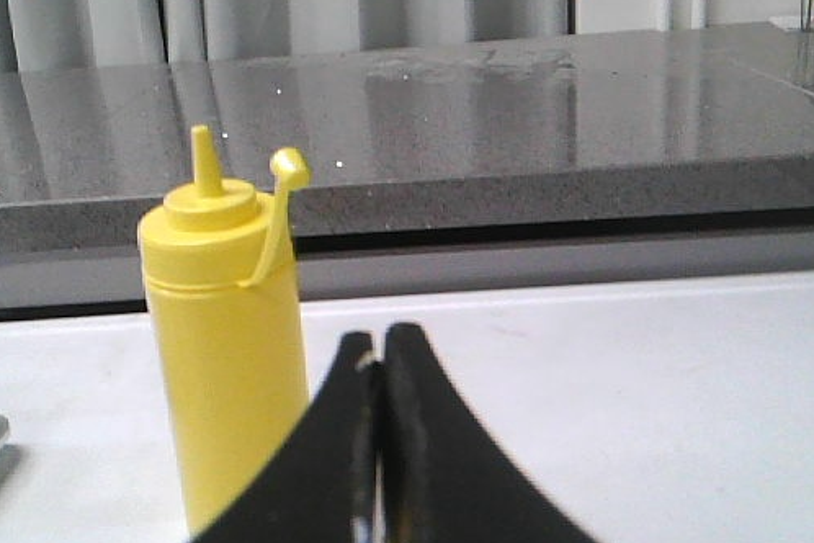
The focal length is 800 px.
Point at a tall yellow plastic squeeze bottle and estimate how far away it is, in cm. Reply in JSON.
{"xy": [219, 280], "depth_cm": 31.0}
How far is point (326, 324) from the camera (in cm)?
57.9
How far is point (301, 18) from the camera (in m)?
1.208
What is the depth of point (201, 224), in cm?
31.7
